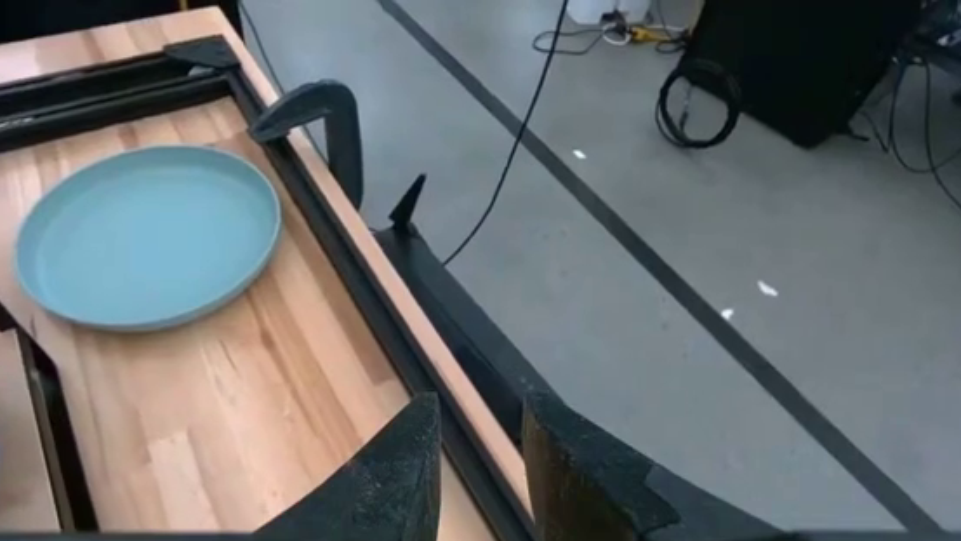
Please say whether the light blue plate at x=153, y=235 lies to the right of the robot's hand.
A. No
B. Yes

A.

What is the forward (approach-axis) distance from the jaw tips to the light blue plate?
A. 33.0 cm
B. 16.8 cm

A.

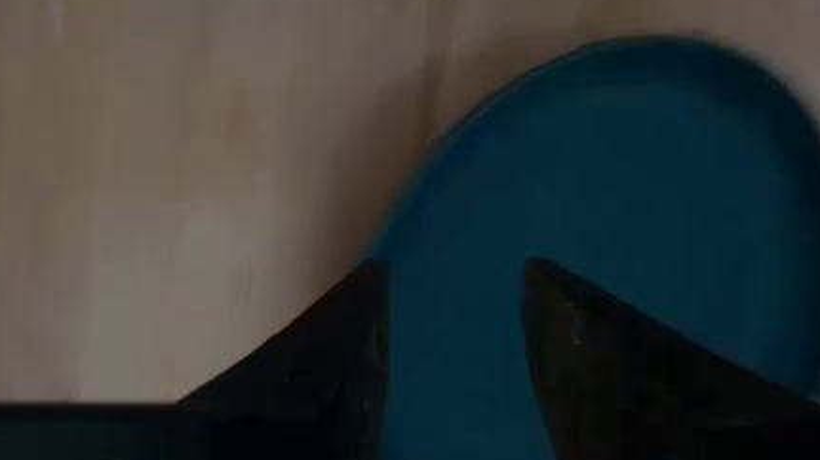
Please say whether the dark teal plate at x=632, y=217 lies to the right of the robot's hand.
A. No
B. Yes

B.

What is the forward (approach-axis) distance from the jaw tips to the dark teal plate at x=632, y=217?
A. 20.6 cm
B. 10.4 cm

B.

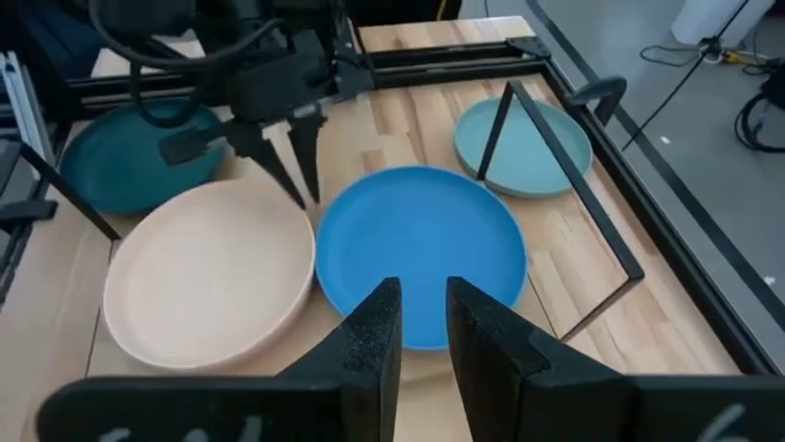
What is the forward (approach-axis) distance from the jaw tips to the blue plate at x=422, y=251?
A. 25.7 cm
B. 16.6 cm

A.

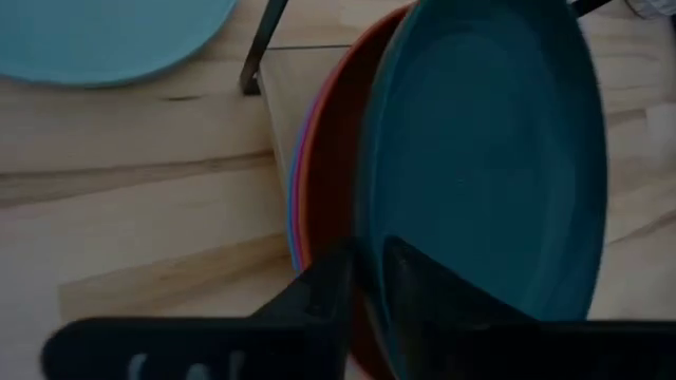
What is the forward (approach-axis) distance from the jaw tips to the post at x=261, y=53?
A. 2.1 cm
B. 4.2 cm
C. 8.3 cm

C.

